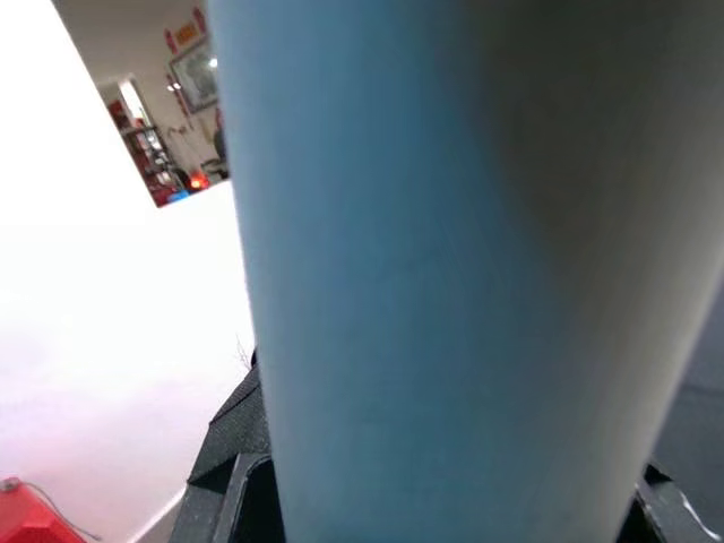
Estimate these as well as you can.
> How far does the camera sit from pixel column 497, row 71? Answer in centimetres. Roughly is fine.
4 cm
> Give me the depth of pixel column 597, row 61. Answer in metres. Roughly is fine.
0.04 m
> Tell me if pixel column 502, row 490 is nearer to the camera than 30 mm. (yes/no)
no
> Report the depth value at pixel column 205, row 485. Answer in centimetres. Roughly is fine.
6 cm
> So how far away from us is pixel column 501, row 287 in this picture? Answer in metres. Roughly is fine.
0.04 m
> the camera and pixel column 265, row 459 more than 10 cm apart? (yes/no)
no
